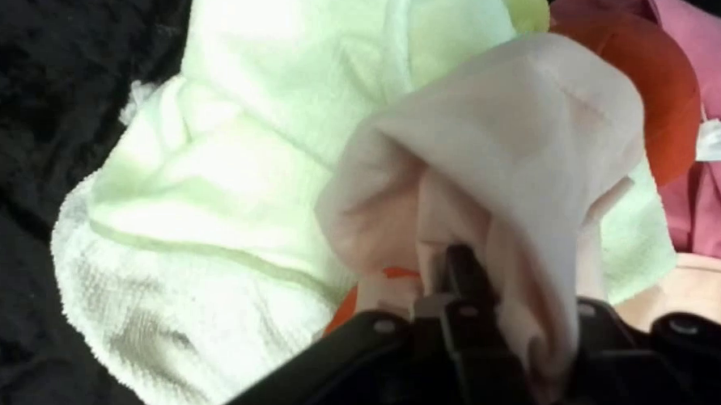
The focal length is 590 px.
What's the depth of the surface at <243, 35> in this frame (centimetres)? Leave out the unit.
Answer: 21.5
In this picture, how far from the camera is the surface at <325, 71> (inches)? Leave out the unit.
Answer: 8.2
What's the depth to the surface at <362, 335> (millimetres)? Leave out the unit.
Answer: 115
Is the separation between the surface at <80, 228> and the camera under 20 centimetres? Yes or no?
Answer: No.
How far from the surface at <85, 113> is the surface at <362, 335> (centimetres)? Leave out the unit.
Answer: 29.1
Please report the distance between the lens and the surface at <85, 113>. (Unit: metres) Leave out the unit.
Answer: 0.347
